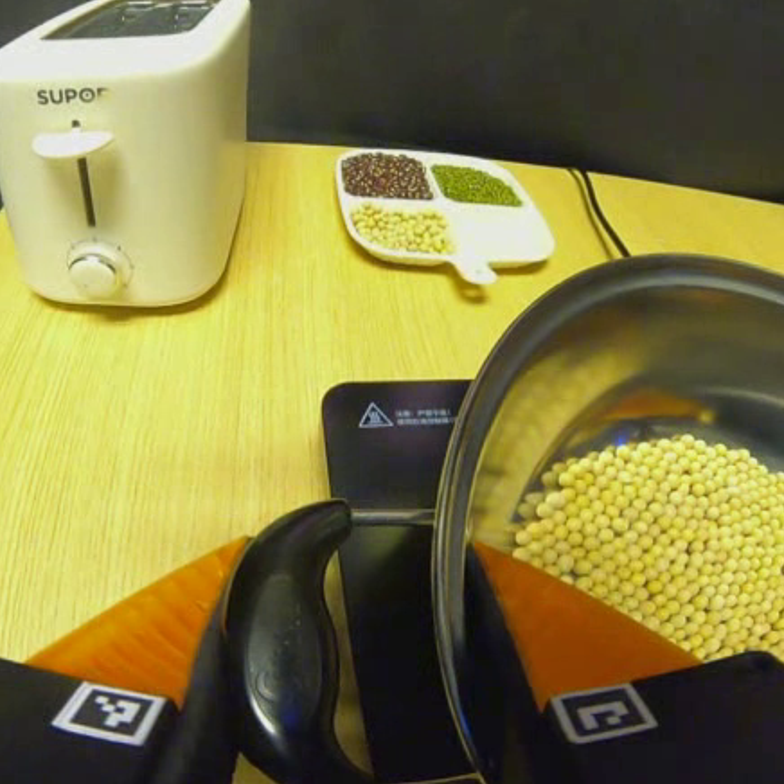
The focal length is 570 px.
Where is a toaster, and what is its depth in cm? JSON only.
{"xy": [123, 146], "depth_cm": 23.3}
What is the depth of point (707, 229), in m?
0.494
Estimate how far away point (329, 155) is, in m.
0.488
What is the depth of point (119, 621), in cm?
9.0
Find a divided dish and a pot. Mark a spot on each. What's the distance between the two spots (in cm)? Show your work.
Divided dish: pixel (439, 207), depth ≈ 41.6 cm
Pot: pixel (738, 373), depth ≈ 20.8 cm
Difference across the image ≈ 15.6 cm
Depth difference = 41.6 − 20.8 = 20.8 cm
Straight-line distance = √(difference across the image² + depth difference²) = √(15.6² + 20.8²) = 26.0 cm
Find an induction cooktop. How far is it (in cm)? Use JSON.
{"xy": [396, 443], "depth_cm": 21.5}
